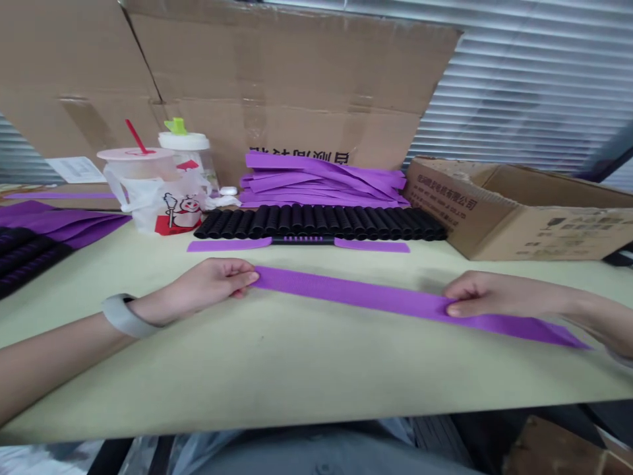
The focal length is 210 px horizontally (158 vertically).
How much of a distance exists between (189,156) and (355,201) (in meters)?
0.39

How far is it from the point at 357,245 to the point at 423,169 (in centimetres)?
32.0

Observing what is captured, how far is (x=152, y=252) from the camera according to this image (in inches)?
13.30

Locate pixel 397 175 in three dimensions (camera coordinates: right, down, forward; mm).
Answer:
(214, -219, 554)

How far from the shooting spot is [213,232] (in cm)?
37.6

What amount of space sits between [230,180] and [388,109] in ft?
1.47

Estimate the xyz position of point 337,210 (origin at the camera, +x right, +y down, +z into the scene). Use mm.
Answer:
(44, -77, 456)

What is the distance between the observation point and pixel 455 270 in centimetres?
35.5

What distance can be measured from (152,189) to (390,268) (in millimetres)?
404

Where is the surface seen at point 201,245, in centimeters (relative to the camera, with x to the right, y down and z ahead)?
(-20.3, 1.9, 36.3)

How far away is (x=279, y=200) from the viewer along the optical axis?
0.52 m

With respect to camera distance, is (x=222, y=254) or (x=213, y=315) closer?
(x=213, y=315)

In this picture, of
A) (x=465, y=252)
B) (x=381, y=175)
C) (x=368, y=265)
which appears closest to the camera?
(x=368, y=265)

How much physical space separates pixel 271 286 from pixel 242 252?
118mm

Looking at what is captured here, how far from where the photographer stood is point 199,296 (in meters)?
0.21

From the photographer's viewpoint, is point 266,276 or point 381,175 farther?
point 381,175

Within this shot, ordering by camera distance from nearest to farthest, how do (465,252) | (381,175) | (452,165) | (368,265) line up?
(368,265)
(465,252)
(381,175)
(452,165)

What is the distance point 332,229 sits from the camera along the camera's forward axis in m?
0.39

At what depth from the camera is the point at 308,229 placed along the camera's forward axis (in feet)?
1.26

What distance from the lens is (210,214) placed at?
44.4 centimetres

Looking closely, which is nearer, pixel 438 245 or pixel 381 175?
pixel 438 245

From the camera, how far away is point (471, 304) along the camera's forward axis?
0.23 meters

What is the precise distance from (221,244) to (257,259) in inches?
3.36
